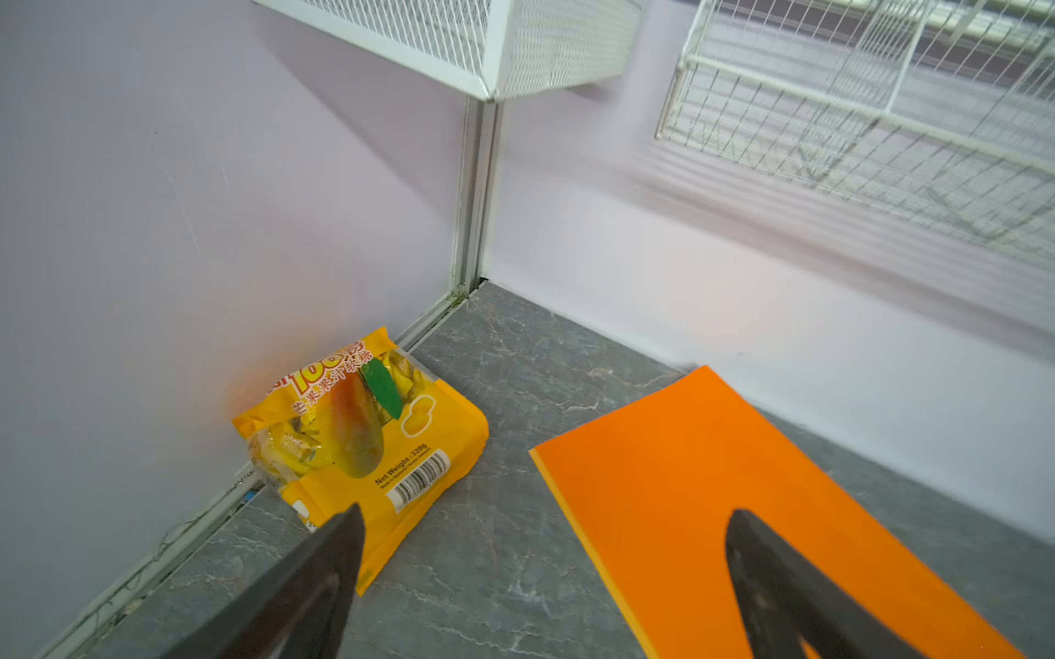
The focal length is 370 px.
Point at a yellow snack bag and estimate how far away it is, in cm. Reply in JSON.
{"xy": [360, 431], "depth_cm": 28.2}
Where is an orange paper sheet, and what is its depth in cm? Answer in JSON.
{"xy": [650, 476], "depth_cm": 37.0}
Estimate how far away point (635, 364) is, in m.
0.492
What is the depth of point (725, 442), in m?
0.419
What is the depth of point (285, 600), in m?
0.069
